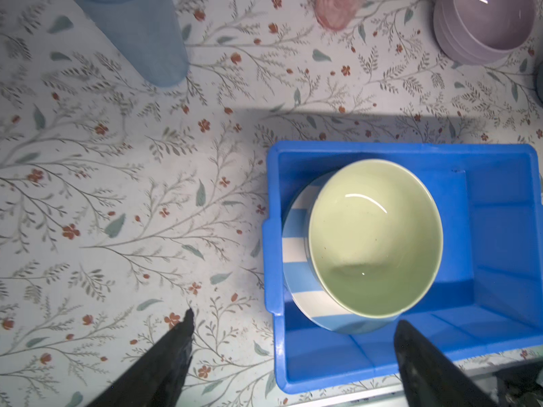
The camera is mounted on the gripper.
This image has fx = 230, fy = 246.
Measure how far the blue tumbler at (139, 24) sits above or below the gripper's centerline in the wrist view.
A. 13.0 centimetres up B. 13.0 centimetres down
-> A.
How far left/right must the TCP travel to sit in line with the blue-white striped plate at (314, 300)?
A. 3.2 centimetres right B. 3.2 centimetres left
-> A.
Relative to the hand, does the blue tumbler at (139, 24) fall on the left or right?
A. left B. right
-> A.
